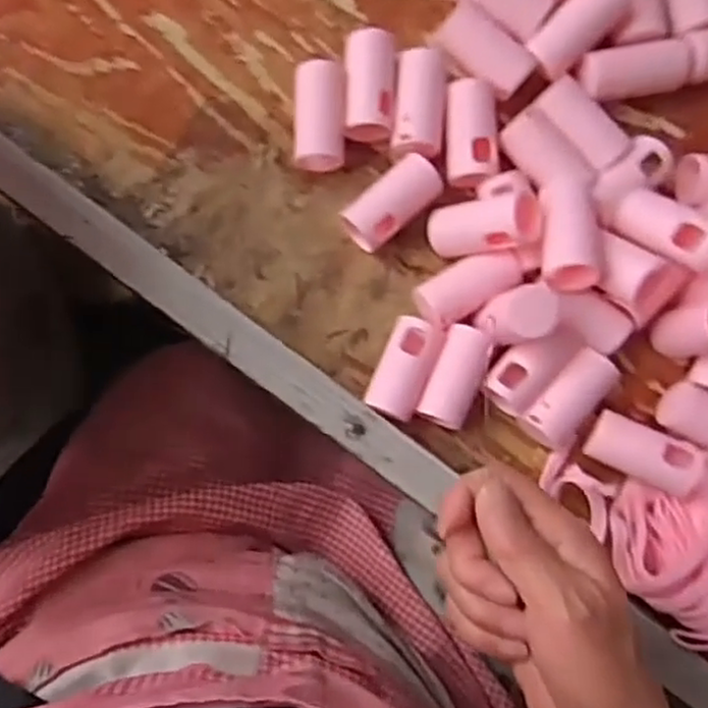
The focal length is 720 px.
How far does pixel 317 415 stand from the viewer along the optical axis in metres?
0.450

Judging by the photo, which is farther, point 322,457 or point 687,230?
point 322,457

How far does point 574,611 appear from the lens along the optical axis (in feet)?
0.962

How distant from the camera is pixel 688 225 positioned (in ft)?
1.476

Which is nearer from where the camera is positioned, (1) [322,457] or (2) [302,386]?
(2) [302,386]

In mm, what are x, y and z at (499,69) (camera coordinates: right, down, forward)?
(89, -181, 485)

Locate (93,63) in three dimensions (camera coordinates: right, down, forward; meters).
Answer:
(-0.174, -0.191, 0.466)

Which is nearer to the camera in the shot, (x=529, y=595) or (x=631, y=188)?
(x=529, y=595)

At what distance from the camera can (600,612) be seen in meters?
0.296

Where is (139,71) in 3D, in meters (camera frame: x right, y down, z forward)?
(-0.144, -0.186, 0.470)

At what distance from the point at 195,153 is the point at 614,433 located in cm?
32.3

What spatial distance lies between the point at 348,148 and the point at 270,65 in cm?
7.8

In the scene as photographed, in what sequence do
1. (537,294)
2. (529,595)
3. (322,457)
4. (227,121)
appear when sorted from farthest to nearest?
(322,457) > (227,121) > (537,294) > (529,595)

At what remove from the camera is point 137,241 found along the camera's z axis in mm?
443

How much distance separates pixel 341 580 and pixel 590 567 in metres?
0.200

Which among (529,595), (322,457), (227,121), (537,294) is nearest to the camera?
(529,595)

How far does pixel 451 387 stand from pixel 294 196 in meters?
0.162

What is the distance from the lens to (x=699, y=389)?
483 millimetres

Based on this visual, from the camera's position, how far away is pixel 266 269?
0.474 m

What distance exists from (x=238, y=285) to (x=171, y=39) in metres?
0.170

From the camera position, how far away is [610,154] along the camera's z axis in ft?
1.611

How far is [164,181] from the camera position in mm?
468

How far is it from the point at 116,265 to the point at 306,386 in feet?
0.458
